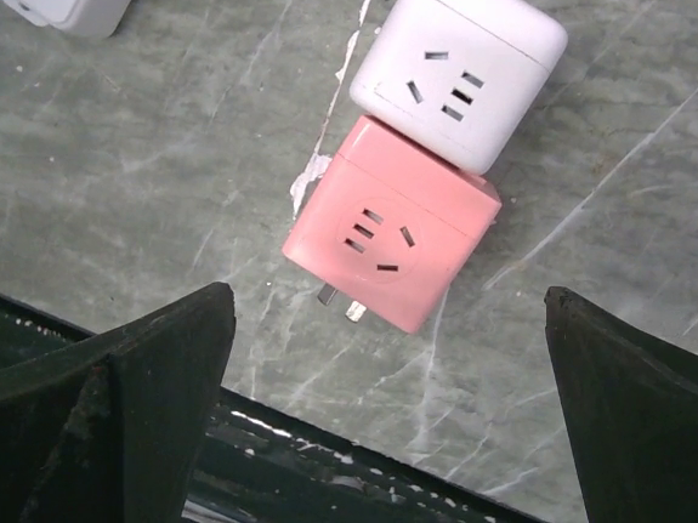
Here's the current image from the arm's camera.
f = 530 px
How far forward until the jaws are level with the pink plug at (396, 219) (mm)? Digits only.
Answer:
40
